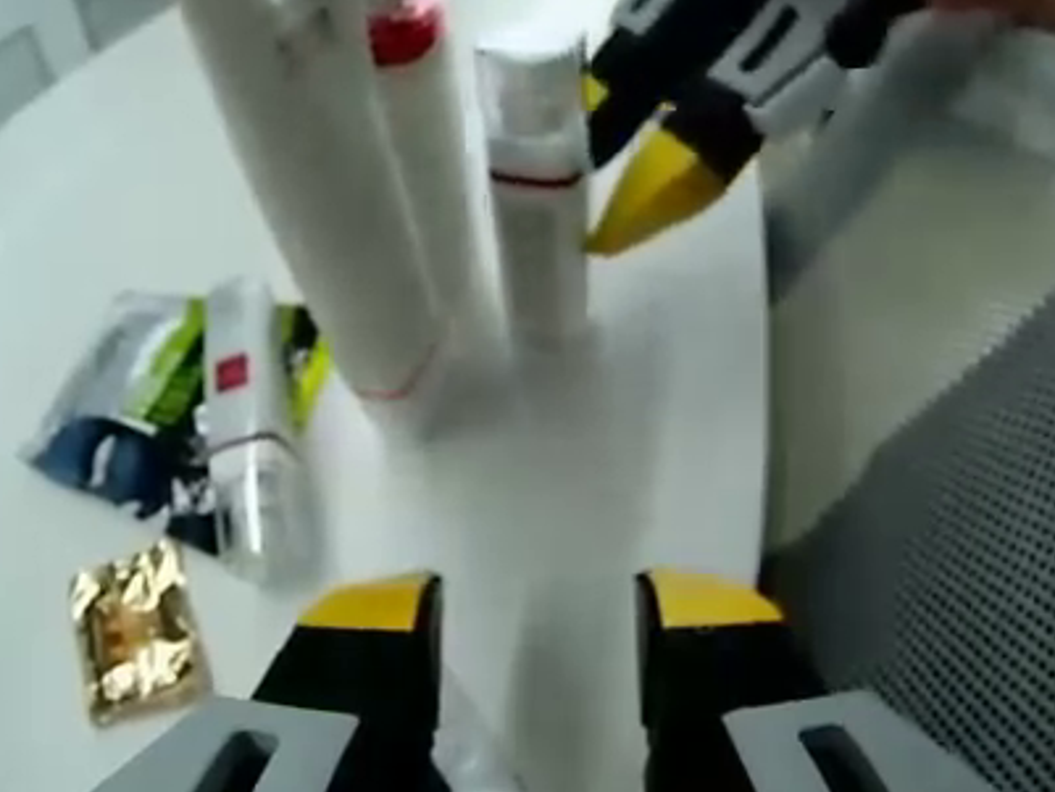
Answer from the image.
Trimming a strip off just one side edge, which side, right or left, would you crop to cut out the tall white tube but keep the short white bottle @ (540,190)?
left
From the camera's view, which way should the tall white tube not be slid if it is meant to get closer to the short white bottle @ (540,190) sideways: left or right?
left
